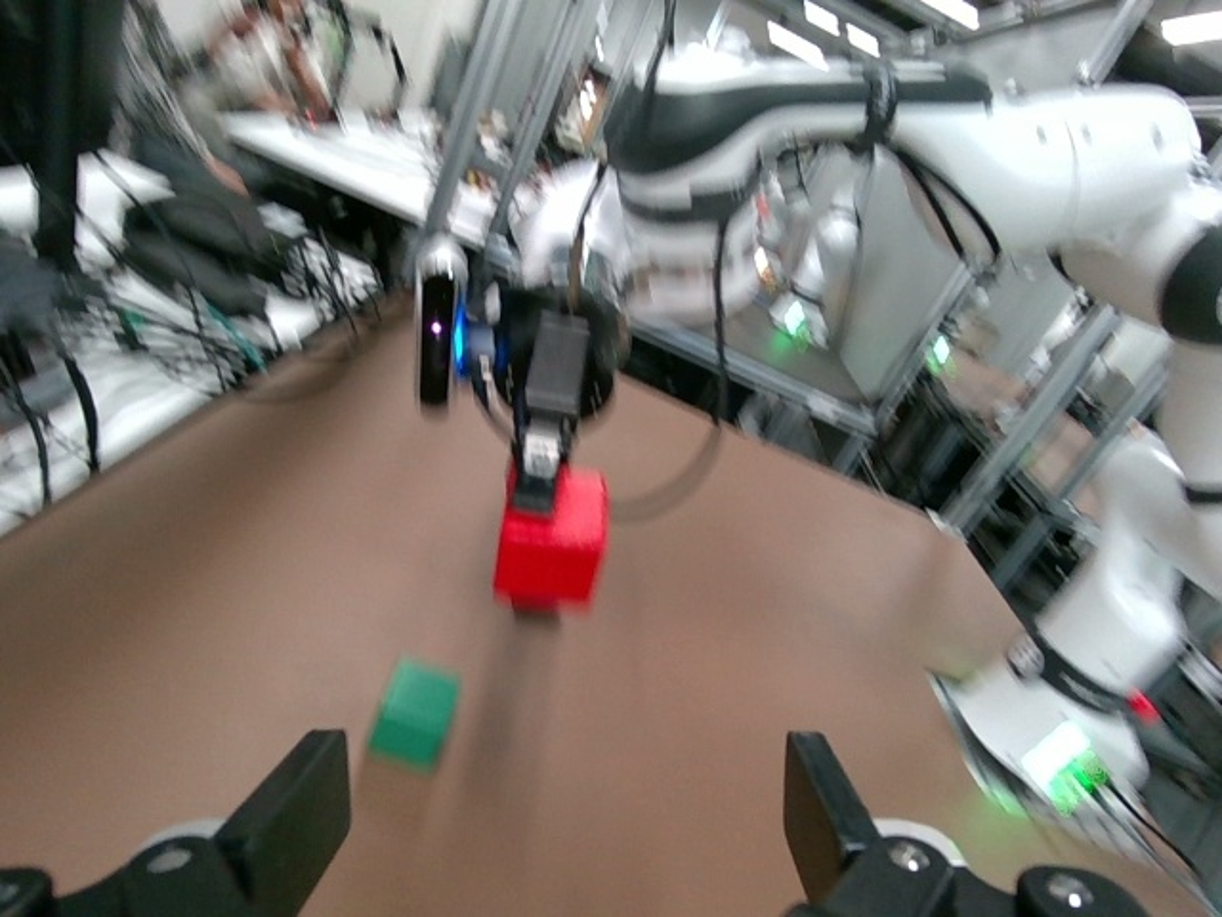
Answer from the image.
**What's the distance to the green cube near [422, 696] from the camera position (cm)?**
53.5 centimetres

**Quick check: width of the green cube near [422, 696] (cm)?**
4.9 centimetres

